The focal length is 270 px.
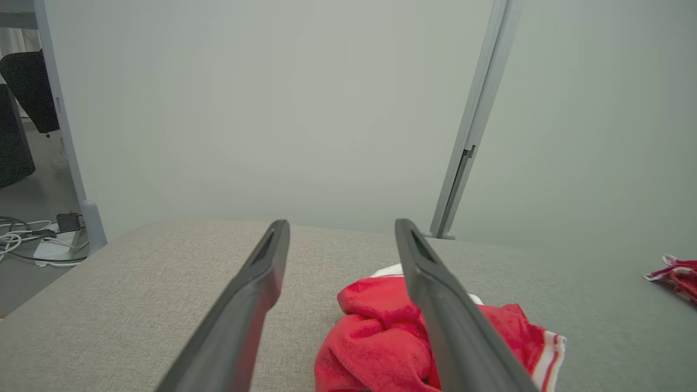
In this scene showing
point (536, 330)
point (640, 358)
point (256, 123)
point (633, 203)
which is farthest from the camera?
point (633, 203)

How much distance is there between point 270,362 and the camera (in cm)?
21.7

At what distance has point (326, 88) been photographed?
2.001 feet

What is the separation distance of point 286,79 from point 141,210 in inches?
20.23

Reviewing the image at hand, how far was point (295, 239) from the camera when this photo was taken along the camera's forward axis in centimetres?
41.1

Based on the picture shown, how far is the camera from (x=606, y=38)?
1.963 ft

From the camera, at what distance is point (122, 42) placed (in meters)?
0.54

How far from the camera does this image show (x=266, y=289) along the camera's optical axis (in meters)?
0.08

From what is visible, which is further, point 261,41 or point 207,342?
point 261,41

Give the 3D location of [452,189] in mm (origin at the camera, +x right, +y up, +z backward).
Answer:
(285, 7, -734)

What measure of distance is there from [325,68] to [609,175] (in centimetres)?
83.2

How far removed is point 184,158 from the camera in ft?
2.12

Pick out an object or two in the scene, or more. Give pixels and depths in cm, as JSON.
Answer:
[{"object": "small dark adapter", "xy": [68, 222], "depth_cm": 91.2}]

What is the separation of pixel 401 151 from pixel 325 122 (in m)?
0.20

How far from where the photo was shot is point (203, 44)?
0.56 m

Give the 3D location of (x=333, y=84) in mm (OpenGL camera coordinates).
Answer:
(-33, 245, -608)

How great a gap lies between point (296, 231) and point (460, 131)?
18.90 inches

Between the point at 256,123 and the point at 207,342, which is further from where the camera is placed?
the point at 256,123
